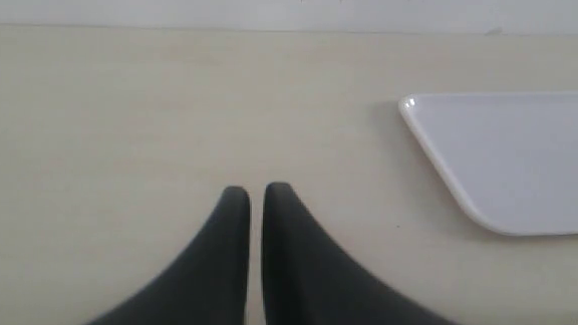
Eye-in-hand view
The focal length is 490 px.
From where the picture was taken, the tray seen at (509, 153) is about 44.6 centimetres away.
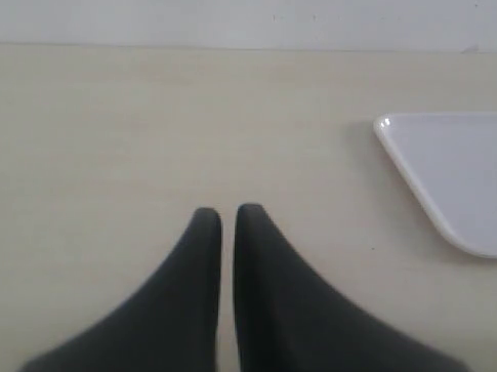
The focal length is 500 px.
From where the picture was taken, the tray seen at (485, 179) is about 44.0 centimetres away.
